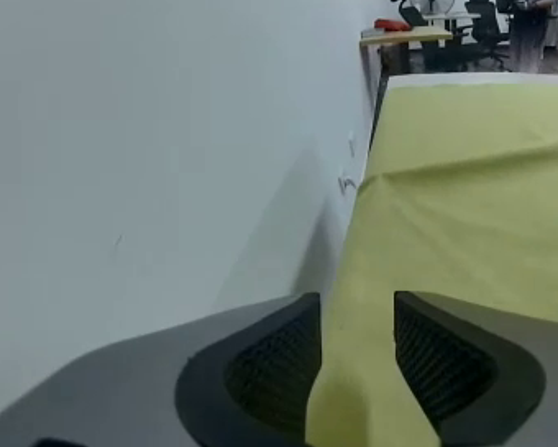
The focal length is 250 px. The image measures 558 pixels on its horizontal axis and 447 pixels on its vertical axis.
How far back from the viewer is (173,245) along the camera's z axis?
27.9 cm

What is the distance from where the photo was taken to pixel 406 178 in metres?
0.217

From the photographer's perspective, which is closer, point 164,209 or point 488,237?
point 488,237

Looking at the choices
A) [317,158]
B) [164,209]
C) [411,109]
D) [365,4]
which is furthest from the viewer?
[365,4]

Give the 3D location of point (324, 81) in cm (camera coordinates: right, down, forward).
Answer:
(12.6, -45.9, 70.6)

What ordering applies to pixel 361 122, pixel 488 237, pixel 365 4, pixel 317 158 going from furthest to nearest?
pixel 365 4, pixel 361 122, pixel 317 158, pixel 488 237

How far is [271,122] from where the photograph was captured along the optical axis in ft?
1.476

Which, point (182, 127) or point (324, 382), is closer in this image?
point (324, 382)

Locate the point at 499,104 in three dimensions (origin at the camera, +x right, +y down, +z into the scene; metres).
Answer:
(0.348, -0.184, 0.256)

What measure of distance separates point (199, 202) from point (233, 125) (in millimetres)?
127

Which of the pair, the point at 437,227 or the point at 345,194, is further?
the point at 345,194

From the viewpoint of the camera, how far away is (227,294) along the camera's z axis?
14.27 inches

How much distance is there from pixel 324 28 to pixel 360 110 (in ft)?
2.182

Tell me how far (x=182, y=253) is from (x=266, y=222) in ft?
0.610

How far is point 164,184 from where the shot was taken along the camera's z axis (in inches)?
10.42

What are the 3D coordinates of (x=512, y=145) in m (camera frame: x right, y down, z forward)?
(0.263, -0.080, 0.187)

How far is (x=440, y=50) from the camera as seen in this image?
1.534m

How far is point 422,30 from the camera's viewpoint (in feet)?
3.958

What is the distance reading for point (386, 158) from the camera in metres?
0.245

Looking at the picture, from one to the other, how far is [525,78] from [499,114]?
0.942 feet

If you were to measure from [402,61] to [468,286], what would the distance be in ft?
6.360

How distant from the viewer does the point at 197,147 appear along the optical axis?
299 millimetres

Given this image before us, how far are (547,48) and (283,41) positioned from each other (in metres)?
5.639
